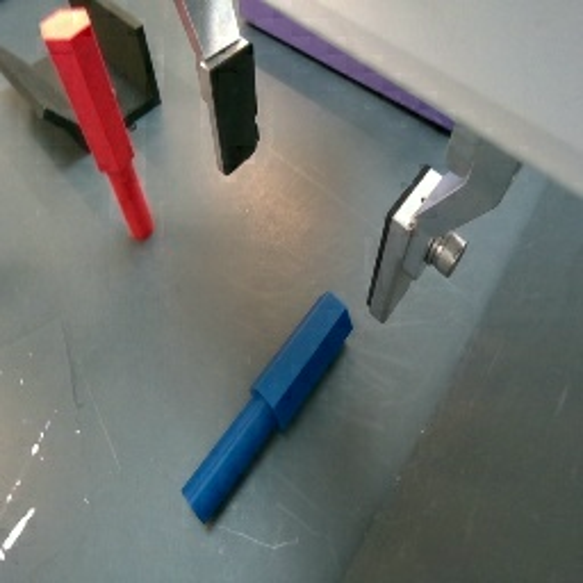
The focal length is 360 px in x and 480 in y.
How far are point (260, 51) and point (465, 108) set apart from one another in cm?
31.6

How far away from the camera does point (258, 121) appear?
0.939 feet

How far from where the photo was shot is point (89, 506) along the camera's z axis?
161 millimetres

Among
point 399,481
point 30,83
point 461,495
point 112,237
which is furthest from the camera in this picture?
point 30,83

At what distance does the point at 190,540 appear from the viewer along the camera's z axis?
0.505ft

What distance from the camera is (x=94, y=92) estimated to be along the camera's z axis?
6.55 inches

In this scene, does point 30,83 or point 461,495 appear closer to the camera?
point 461,495

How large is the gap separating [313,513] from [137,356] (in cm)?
11.1

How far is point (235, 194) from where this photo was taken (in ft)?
0.818

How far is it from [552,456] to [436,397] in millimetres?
63

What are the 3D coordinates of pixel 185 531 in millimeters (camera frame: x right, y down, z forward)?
(-44, 80, 156)

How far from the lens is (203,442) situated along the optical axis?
173 mm

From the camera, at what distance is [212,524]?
0.514ft

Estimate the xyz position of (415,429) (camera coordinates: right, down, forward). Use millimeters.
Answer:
(64, 51, 173)

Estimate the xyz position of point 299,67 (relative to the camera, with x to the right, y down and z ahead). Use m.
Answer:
(0.013, -0.153, 0.321)

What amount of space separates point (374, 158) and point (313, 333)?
136 mm

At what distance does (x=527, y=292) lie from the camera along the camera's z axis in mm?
180

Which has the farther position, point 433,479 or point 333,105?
point 333,105

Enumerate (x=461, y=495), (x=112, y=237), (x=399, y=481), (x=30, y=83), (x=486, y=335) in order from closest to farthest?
(x=461, y=495), (x=399, y=481), (x=486, y=335), (x=112, y=237), (x=30, y=83)

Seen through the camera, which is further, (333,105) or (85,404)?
(333,105)

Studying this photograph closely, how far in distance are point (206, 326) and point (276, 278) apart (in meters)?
0.047

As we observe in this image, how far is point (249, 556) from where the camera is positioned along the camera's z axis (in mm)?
151

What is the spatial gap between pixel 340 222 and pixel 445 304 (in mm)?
75
